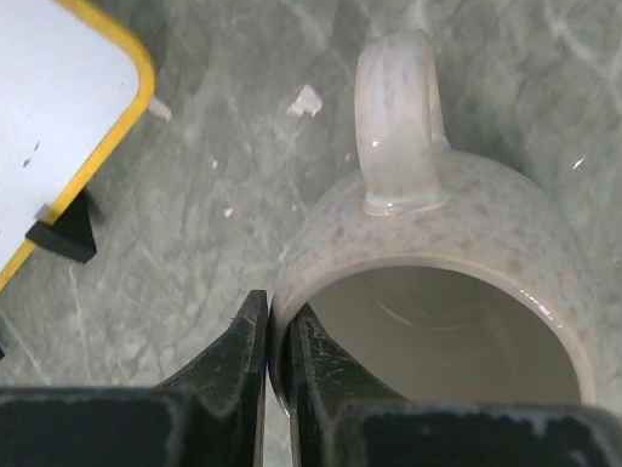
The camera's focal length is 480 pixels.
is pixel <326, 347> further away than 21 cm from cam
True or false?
false
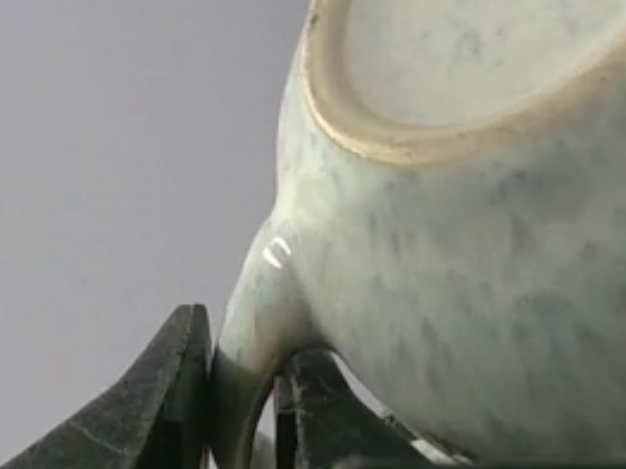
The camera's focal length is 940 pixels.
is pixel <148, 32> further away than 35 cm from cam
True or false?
true
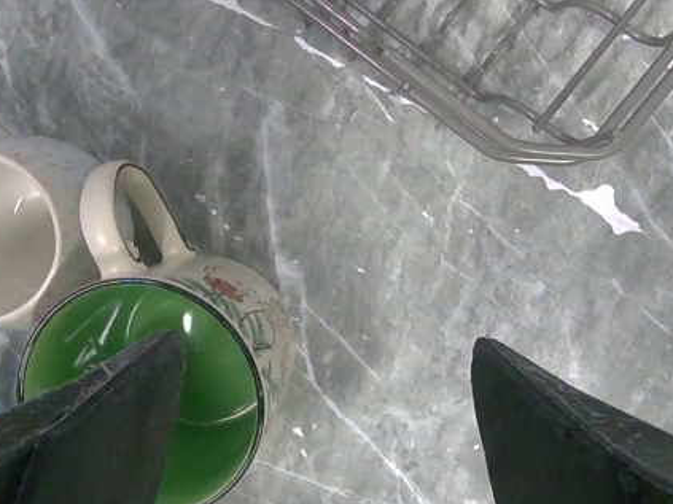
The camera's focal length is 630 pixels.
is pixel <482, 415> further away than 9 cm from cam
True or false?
true
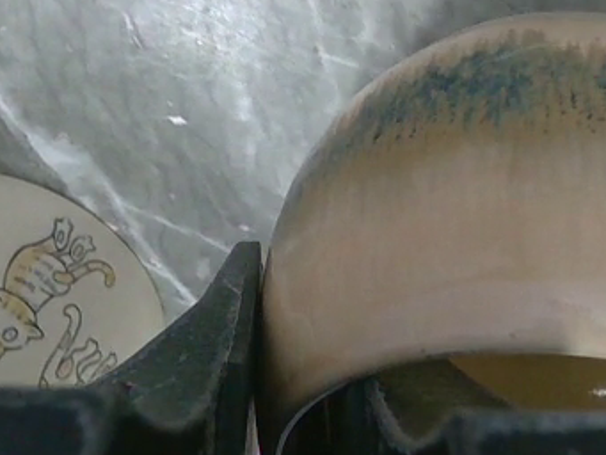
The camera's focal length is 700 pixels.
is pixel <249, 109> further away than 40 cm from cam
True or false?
false
